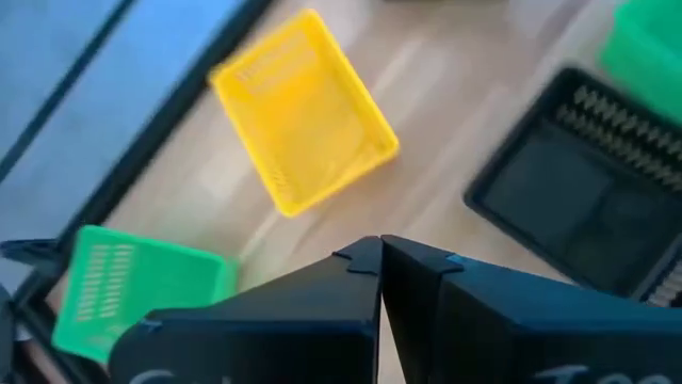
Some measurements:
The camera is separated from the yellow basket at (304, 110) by 35 centimeters.
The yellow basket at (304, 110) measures 12 centimeters across.
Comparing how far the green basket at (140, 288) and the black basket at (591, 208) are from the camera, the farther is the green basket.
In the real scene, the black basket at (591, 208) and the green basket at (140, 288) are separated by 43 centimeters, point to point.
